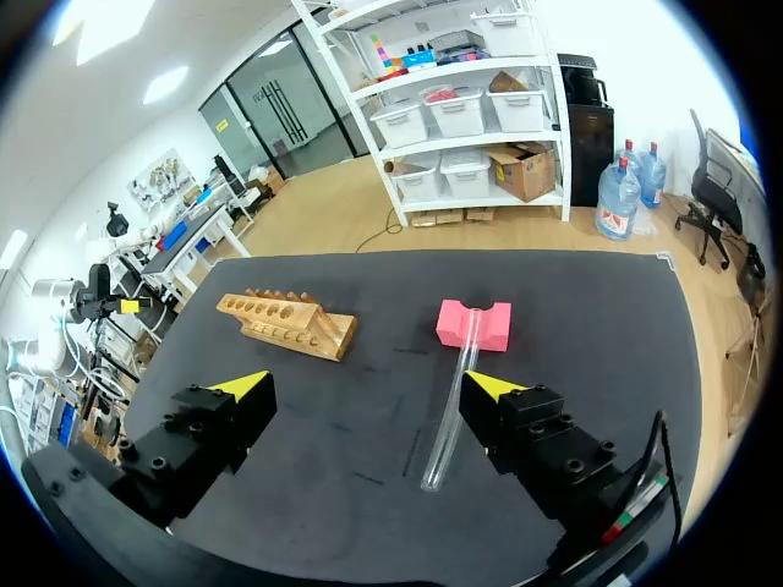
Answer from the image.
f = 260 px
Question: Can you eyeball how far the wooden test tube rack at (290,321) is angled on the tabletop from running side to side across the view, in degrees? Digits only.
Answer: 18

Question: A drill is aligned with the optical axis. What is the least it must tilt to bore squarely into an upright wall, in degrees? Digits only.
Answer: 46

